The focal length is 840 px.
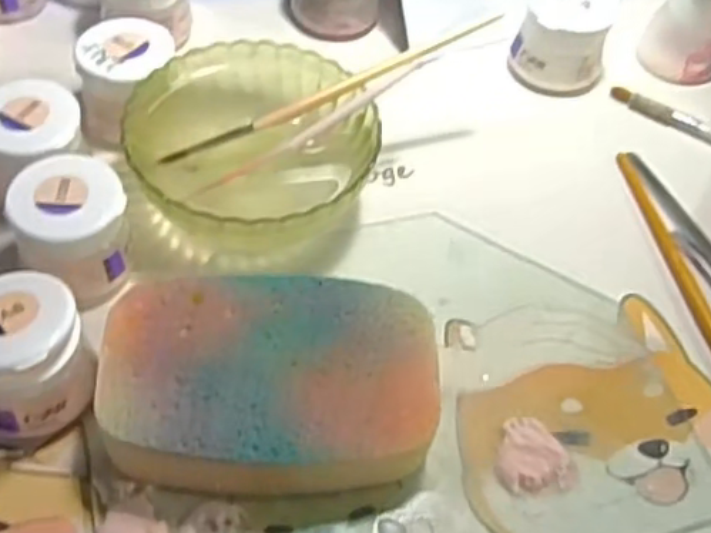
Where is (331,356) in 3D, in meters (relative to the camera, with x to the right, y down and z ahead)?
(-0.010, 0.037, 0.346)

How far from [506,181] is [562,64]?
3.40 inches

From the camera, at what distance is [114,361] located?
33.4 centimetres

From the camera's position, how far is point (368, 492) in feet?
1.151

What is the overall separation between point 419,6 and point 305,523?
0.313 meters

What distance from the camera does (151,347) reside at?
34.0cm

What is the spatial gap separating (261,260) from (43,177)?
0.109m

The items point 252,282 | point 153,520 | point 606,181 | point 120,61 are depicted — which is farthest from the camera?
point 606,181

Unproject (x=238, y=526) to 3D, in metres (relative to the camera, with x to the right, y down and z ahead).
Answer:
(-0.047, 0.103, 0.334)

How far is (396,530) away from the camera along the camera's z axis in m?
0.340

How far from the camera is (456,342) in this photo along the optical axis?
39.8 cm

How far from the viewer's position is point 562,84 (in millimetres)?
508

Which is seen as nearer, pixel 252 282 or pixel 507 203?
pixel 252 282

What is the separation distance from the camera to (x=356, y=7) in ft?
1.677

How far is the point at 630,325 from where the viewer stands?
415 millimetres

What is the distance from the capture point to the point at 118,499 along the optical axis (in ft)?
1.101

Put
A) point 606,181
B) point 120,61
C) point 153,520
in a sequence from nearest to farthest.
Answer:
point 153,520, point 120,61, point 606,181

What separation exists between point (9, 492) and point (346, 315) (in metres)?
0.156

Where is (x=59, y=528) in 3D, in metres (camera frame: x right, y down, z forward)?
(-0.117, 0.104, 0.329)

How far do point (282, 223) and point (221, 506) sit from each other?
123 mm

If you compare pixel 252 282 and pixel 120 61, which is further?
pixel 120 61

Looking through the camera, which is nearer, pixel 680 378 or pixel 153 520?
pixel 153 520

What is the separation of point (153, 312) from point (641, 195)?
27.3cm
